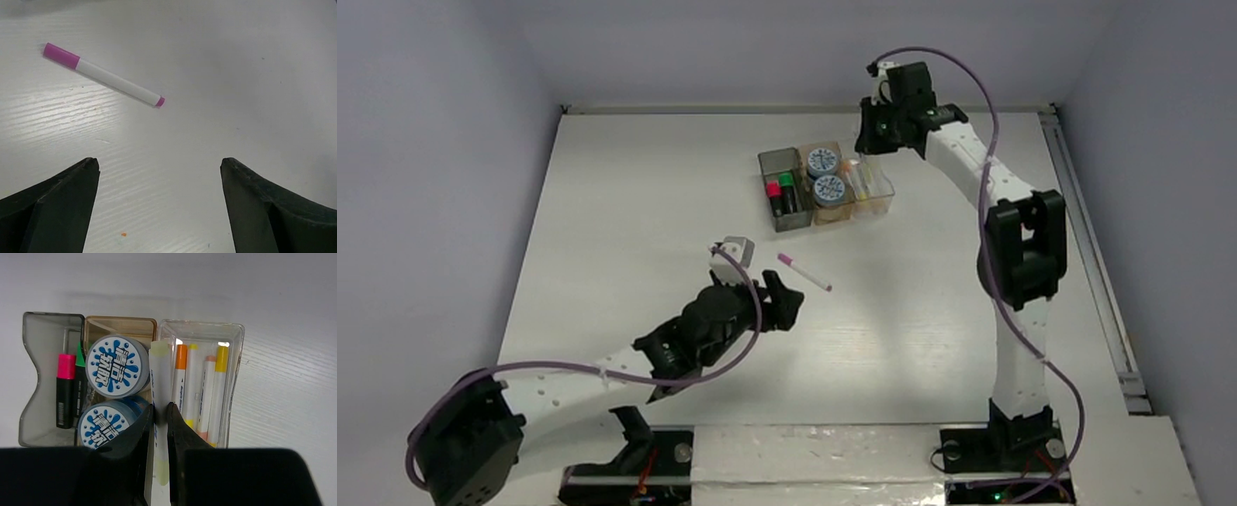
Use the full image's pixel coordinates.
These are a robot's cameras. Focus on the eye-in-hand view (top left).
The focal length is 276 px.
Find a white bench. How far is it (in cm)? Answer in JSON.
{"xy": [272, 65], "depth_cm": 40.8}
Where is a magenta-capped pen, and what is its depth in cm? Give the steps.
Location: (100, 77)
Endpoints: (44, 48), (163, 103)
Size in pixels = √((163 − 44)² + (103 − 48)²) = 131 px
Real size ≈ 12.2 cm
Depth = focal length × real size / size in pixels = 276 × 12.2 / 131 = 25.7 cm
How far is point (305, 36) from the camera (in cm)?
47.6
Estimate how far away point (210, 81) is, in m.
0.34
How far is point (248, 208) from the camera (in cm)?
9.9
